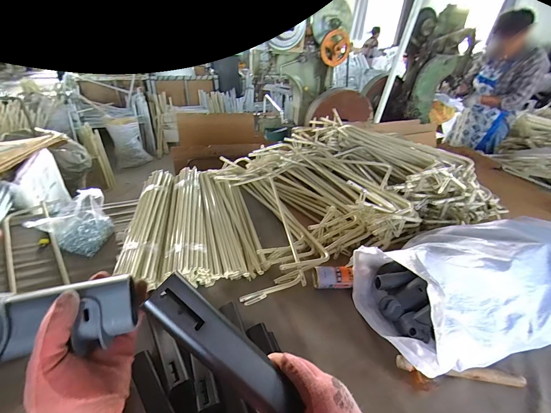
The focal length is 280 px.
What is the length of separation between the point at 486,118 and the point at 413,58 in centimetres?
82.3

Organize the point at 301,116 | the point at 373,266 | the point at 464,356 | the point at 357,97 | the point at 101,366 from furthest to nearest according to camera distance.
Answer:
the point at 301,116 → the point at 357,97 → the point at 373,266 → the point at 464,356 → the point at 101,366

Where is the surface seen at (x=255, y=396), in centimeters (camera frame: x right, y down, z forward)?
(-2.1, 20.2, 29.8)

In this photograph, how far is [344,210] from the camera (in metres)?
1.09

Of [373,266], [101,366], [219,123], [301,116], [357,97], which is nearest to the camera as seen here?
[101,366]

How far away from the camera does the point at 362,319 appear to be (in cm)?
77.9

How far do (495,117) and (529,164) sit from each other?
82.4 cm

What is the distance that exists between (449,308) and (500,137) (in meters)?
2.32

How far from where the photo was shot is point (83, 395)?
0.23 metres

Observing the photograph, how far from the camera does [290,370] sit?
31.0 cm

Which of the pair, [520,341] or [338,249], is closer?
[520,341]

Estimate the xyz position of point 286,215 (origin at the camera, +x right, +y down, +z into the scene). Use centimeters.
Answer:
(4.2, 3.5, 110.4)

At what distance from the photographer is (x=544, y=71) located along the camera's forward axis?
5.959 ft

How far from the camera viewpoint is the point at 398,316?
2.463 ft

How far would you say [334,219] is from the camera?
1006 millimetres

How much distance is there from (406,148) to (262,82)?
2.875 feet

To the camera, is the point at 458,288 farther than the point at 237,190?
No

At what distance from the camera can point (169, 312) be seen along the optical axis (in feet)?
0.93

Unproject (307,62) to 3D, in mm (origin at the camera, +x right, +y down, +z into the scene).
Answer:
(186, -825, 1604)

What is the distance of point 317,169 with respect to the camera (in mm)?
1346

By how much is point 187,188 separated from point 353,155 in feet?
2.80

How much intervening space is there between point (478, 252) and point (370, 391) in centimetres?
42.4

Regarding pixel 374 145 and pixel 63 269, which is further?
pixel 374 145
